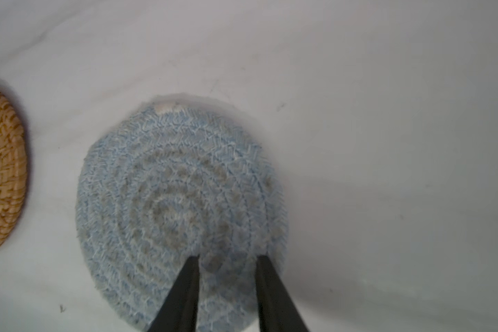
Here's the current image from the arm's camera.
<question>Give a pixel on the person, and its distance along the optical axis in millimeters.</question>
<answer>Not in view</answer>
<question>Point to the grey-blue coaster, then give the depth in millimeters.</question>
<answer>179,201, 107mm</answer>
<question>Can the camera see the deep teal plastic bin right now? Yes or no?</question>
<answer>No</answer>
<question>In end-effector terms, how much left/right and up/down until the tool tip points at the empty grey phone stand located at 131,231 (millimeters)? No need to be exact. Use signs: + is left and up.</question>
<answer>No empty grey phone stand visible</answer>
